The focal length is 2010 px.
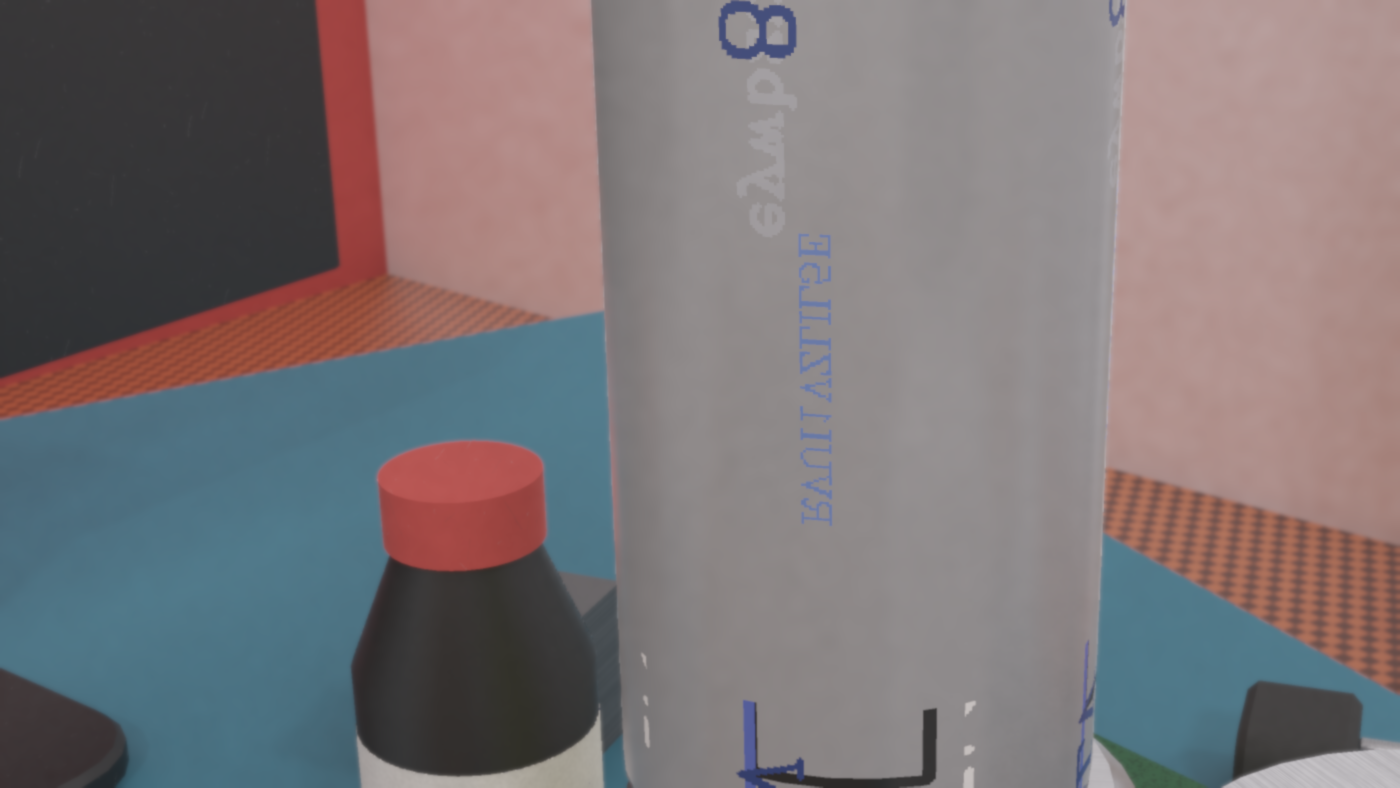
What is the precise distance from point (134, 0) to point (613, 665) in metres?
0.227

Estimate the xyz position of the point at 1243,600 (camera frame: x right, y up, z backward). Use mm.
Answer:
(728, -277, -2699)

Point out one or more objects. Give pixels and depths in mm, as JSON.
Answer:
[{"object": "bottle", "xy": [473, 633], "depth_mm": 358}]

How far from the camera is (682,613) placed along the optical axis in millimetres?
254

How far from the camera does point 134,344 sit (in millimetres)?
3838

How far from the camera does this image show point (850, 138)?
0.223m

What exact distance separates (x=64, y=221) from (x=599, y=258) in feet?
10.719

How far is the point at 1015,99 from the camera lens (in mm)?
226

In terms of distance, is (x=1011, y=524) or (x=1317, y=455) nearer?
(x=1011, y=524)

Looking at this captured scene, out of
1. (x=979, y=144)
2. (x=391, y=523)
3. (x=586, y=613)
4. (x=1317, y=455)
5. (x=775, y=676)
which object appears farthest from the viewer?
(x=1317, y=455)

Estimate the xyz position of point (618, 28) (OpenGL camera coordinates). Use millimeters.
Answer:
(-10, 43, -236)

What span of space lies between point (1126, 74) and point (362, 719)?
2.710 m

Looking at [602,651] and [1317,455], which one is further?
[1317,455]

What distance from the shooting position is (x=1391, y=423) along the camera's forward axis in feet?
9.206

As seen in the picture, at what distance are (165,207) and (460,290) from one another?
356.2 cm

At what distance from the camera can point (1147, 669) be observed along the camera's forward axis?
547mm

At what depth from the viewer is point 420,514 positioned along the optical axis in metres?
0.354

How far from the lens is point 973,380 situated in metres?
0.235
